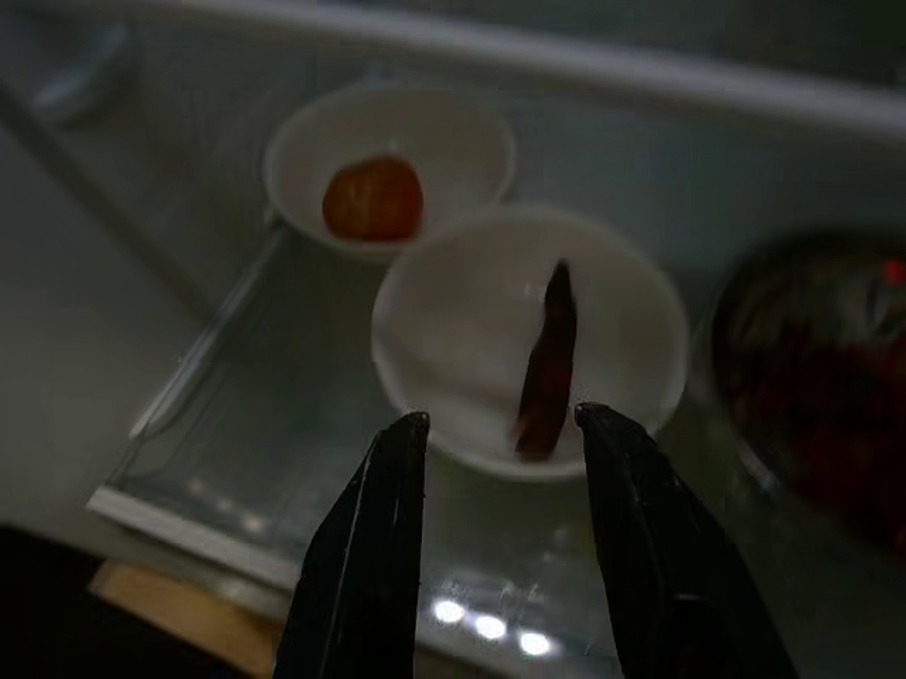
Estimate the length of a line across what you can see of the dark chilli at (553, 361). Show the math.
Actual span ≈ 2.2 cm
Edges: (530, 357), (573, 366)
Span in pixels = √((573 - 530)² + (366 - 357)²) = 44 px
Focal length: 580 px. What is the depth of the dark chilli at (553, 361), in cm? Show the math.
Depth = focal length · actual span / span in pixels = 580 · 2.2 / 44 = 29.0 cm
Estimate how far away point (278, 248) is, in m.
0.36
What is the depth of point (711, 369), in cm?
25.2
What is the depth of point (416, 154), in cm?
37.0
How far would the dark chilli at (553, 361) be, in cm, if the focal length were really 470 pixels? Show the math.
Depth = focal length · actual span / span in pixels = 470 · 2.2 / 44 = 23.5 cm
